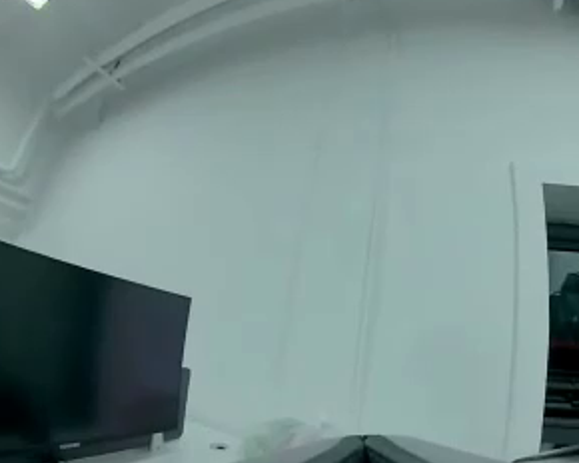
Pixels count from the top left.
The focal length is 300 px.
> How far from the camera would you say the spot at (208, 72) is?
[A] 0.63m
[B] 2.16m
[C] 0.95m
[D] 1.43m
B
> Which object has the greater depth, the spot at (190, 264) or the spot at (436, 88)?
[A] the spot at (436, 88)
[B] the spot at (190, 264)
B
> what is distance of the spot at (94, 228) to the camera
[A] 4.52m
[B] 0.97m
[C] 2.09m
C
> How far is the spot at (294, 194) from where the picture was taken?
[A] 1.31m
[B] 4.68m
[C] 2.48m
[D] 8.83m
A
